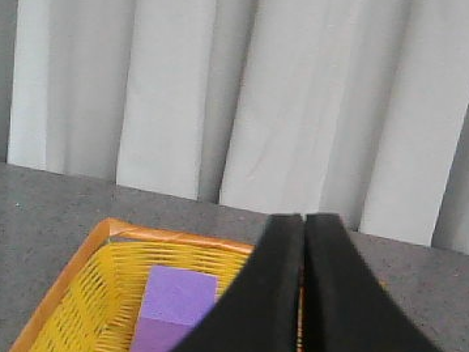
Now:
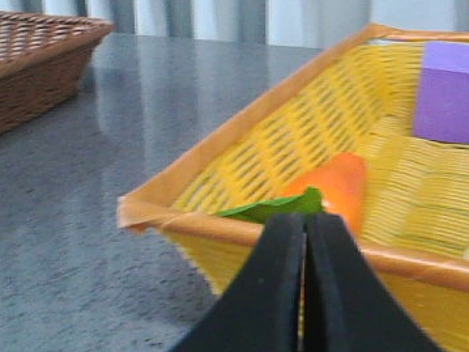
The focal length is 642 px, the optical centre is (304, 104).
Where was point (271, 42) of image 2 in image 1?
[11, 159]
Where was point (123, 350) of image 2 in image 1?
out of view
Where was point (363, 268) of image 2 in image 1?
on the gripper
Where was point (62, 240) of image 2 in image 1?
out of view
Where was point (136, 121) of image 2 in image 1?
out of view
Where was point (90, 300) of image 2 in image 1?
out of view
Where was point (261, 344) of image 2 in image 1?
on the gripper
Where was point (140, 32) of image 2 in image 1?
out of view
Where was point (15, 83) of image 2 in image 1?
out of view
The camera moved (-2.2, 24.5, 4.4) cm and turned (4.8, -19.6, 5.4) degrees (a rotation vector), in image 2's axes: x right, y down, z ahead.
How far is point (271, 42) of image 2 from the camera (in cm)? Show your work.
Match in image 1: (11, 159)
Lens distortion: small
Without the rotation = (11, 159) rotated by (-4.8, 19.6, -5.4) degrees = (255, 222)
Disparity in y = 222 − 42 = 180 px
Pixels from centre = 222 − 104 = 118 px
Depth = (focal length × move down − pixels from centre × move ahead) / disparity = (642 × 24.5 − 118 × 4.4) / 180 = (15729 − 519.2) / 180 = 15209.8 / 180 = 84.5 cm
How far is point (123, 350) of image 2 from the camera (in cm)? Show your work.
Match in image 1: out of view, so can't triangulate
Depth ≈ 29.5 cm
